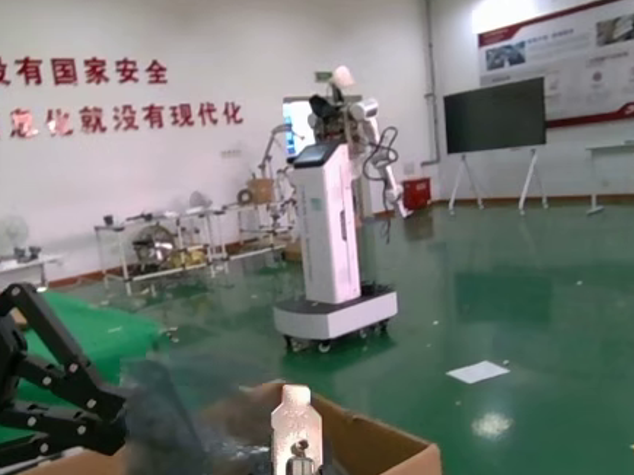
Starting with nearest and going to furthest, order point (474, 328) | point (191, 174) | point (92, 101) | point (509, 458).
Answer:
point (509, 458) < point (474, 328) < point (92, 101) < point (191, 174)

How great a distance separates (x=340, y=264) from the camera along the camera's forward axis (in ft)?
10.899

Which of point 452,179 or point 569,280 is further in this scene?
point 452,179

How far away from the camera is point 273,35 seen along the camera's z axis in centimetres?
679.6

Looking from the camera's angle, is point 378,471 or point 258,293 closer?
point 378,471

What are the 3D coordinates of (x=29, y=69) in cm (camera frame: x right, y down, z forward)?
(-272.6, -160.6, 527.8)

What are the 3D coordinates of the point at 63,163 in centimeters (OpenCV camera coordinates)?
(-247.9, -72.4, 543.2)

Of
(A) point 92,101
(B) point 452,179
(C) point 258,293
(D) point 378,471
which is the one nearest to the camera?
(D) point 378,471

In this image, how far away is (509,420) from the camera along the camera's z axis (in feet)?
7.633

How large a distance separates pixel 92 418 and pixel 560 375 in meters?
2.790

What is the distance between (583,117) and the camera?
23.275ft

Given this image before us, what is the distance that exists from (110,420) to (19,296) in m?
0.083

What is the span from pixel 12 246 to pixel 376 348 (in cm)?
376.4

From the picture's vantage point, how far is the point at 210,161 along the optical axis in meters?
6.304

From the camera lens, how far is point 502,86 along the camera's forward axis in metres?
7.263

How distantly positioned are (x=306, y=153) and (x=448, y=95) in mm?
4903

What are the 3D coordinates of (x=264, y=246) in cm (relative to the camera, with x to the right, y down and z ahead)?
(-58.6, 10.8, 633.0)

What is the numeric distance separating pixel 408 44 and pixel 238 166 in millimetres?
3194

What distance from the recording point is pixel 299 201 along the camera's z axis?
3357 mm

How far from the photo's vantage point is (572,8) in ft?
22.886

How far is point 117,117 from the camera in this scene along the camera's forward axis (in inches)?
225.69

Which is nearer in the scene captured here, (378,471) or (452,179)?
(378,471)

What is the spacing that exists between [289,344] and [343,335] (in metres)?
0.330
